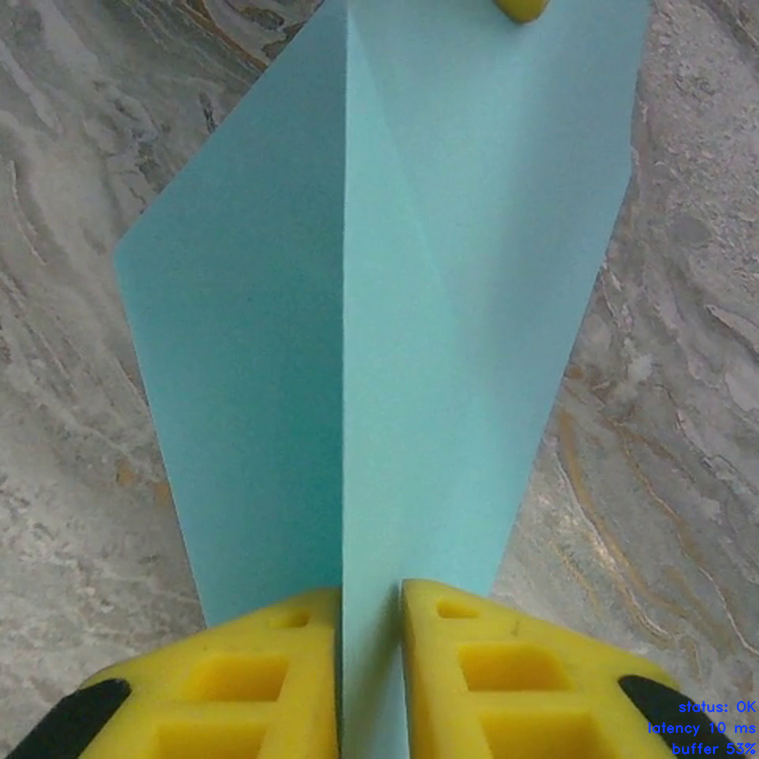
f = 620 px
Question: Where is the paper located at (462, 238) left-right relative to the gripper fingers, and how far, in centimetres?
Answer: right: 1.8 cm

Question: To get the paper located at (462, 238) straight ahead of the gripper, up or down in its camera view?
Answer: up

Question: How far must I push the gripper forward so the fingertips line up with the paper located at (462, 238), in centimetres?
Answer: roughly 5.8 cm

